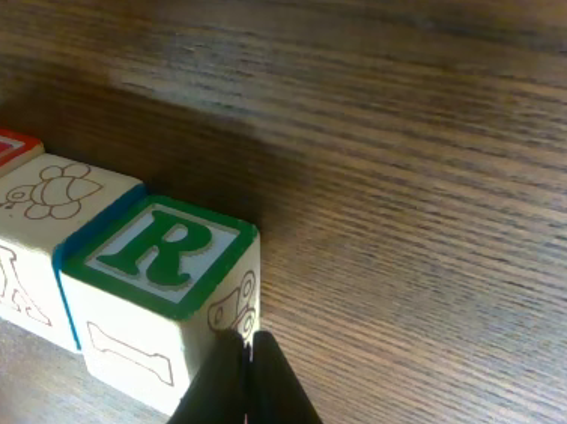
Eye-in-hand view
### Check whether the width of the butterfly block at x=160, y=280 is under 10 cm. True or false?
True.

